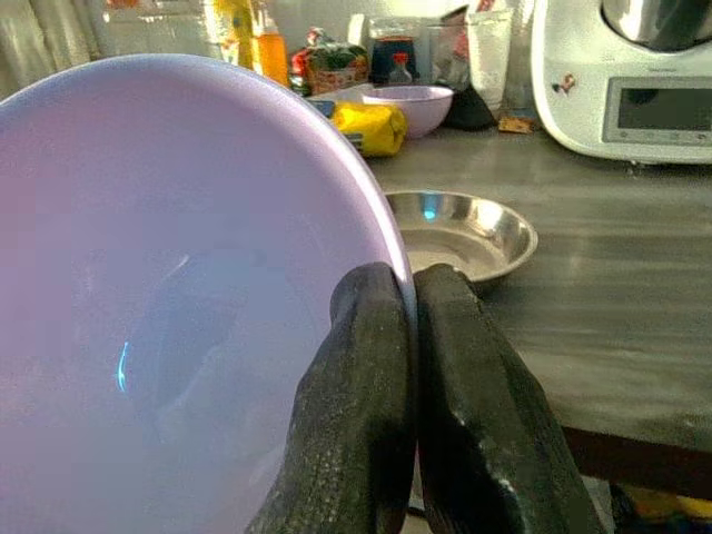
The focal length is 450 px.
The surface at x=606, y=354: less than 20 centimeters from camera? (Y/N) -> N
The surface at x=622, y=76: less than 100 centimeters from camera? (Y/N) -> Y
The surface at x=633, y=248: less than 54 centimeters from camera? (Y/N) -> Y
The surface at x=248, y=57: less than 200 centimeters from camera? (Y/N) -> Y
